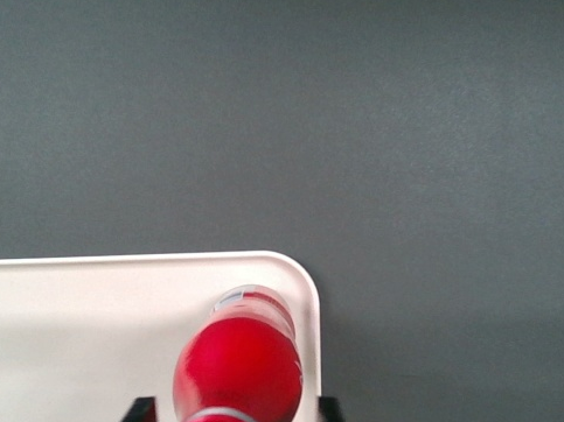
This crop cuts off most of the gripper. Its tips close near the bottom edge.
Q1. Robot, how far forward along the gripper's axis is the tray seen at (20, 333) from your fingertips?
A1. About 14.0 cm

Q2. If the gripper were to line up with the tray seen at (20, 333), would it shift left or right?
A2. Left

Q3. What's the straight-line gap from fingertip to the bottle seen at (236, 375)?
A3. About 1.5 cm

